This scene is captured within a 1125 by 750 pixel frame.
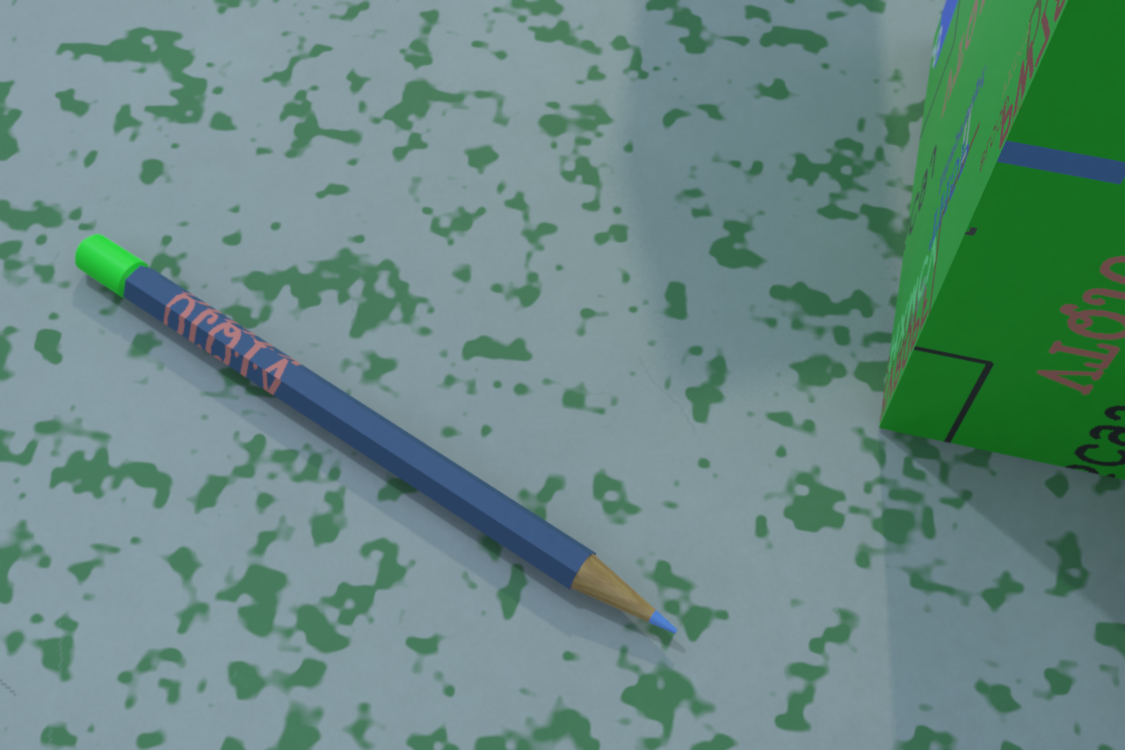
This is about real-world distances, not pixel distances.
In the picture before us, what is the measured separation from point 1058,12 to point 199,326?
0.509 feet

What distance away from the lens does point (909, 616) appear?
21.7 centimetres

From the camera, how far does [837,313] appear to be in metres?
0.247

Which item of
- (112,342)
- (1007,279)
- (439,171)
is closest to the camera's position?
(1007,279)

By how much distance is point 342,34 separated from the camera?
0.933ft

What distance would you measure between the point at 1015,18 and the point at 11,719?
0.610 ft

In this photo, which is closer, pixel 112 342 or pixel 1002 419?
pixel 1002 419

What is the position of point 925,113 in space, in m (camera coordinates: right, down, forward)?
(0.075, -0.054, 0.268)

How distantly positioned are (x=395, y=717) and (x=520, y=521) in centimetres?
3.7

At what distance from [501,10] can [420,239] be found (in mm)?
64

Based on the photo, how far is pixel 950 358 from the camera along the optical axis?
0.690ft

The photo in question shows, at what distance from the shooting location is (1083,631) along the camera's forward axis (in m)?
0.216

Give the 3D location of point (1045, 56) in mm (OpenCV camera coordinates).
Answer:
(57, -38, 153)

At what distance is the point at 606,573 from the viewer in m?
0.214

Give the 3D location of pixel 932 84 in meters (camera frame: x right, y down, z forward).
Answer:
(0.076, -0.059, 0.265)

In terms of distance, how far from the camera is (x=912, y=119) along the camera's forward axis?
272 millimetres

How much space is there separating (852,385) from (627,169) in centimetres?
6.5

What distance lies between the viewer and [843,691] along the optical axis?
211mm

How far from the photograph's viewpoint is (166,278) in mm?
246

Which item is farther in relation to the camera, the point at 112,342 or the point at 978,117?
the point at 112,342

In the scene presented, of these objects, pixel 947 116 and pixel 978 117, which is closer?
pixel 978 117

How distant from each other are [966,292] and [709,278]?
0.065 meters

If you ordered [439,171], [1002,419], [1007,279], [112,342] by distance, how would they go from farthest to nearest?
[439,171] → [112,342] → [1002,419] → [1007,279]
